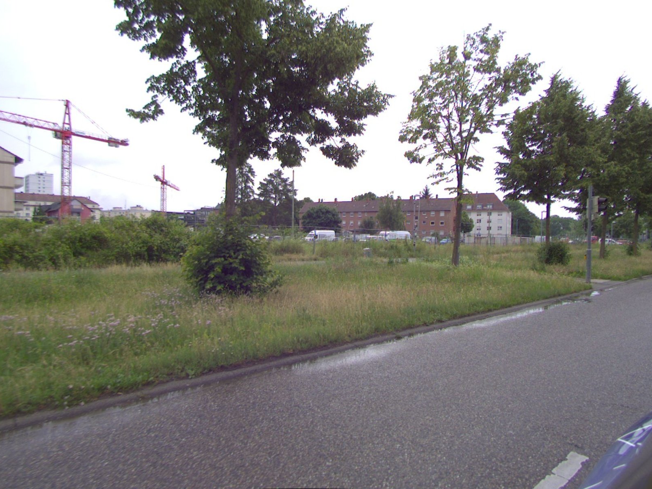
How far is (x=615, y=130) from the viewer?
28.1 m

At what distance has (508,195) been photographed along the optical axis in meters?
23.5

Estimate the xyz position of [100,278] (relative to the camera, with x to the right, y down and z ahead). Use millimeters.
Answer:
(-6299, 914, 11011)

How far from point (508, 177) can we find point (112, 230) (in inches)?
841

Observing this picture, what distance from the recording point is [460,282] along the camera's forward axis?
11.8 meters

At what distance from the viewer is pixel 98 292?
373 inches

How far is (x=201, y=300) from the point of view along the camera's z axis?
7.77 meters

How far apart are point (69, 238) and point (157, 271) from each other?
6.75 m

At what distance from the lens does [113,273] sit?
11.2 meters

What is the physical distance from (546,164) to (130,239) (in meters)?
20.7

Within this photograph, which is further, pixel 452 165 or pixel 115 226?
pixel 115 226

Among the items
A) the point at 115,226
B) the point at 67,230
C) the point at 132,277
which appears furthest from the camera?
the point at 115,226

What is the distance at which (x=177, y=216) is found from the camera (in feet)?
61.1

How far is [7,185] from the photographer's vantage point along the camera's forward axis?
45.1 metres

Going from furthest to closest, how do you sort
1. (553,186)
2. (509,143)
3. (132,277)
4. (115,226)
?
(509,143)
(553,186)
(115,226)
(132,277)

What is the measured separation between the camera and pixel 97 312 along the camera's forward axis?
6916mm

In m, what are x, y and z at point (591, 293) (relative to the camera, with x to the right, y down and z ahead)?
(8.57, 1.51, 13.58)

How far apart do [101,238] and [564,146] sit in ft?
71.3

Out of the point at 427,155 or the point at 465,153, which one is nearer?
the point at 465,153

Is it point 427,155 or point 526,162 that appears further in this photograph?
point 526,162

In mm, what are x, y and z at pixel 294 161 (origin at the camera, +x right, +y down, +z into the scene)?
(-880, -2199, 11133)

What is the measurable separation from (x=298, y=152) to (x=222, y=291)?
388 centimetres

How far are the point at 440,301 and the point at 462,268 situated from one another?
874cm
